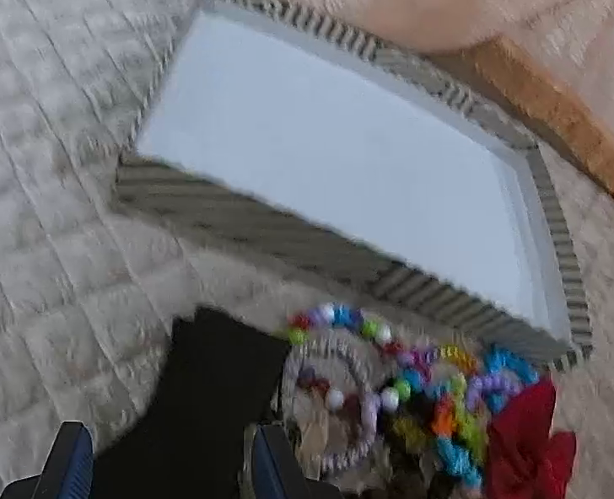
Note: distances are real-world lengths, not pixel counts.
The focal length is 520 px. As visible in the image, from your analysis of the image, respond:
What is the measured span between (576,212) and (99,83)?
0.478 metres

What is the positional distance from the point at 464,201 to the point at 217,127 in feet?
0.657

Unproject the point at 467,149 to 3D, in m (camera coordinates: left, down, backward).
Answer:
(-0.147, -0.091, -0.450)

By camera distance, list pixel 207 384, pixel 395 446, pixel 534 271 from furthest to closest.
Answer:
pixel 534 271 → pixel 395 446 → pixel 207 384

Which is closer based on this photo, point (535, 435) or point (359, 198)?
point (535, 435)

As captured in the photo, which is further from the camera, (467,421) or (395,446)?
(467,421)

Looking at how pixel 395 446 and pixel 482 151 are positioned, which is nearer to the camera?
pixel 395 446

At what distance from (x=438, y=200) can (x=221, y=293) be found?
0.200 metres

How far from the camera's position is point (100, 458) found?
0.523 ft

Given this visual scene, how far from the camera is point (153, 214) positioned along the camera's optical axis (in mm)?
259

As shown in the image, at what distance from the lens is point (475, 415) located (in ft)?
0.874

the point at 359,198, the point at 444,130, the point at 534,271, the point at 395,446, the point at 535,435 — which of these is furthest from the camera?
the point at 444,130

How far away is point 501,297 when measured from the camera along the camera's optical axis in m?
0.356

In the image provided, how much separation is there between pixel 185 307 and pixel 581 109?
523 mm

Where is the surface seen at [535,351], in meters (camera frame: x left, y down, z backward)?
(-0.156, 0.061, -0.321)

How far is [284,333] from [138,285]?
0.074 metres

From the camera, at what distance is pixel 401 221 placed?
0.345m

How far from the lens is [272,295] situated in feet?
0.873

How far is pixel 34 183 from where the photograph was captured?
0.780ft

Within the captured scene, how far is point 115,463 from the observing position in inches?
6.32

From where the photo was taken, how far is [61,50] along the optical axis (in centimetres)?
30.5

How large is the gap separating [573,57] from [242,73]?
372 millimetres

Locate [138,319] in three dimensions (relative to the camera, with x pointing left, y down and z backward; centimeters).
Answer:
(7.5, 3.1, -22.2)
